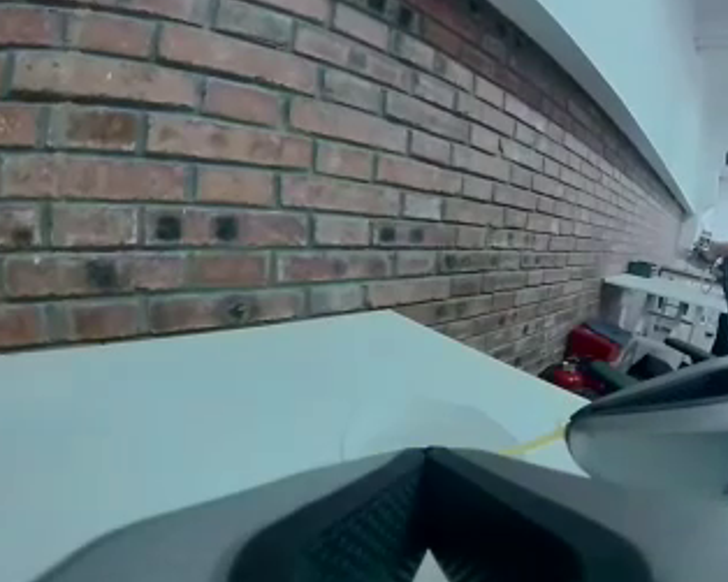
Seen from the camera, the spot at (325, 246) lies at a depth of 57.6 cm.
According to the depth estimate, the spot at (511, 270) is 91.7 cm from the camera.
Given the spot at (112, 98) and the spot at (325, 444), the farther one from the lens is the spot at (112, 98).
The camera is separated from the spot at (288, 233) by 53.3 cm.
